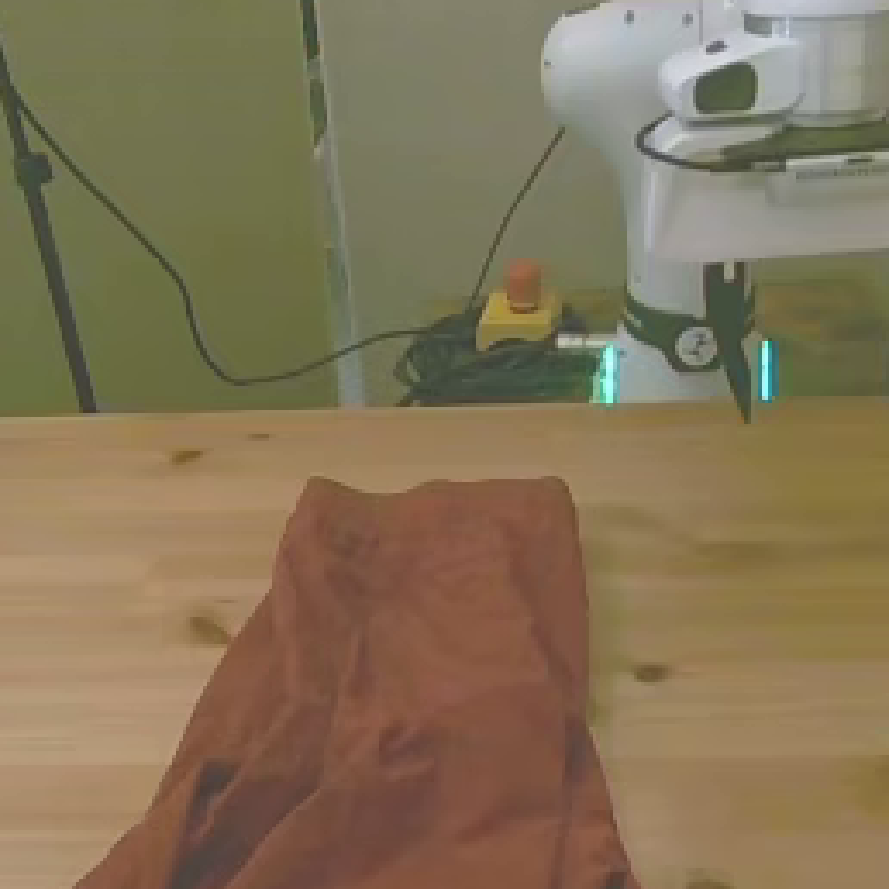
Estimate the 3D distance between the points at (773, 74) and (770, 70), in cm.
0.2
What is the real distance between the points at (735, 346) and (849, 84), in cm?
15.5
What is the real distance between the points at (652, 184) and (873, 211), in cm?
11.8
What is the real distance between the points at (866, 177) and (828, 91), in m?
0.064
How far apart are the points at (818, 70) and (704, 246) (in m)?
0.107
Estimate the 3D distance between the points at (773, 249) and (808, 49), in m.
0.107
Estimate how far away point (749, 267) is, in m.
0.732
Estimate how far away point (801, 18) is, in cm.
64.8
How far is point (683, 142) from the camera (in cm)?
68.7
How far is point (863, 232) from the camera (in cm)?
71.6
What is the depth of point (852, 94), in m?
0.658
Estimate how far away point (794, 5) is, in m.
0.648
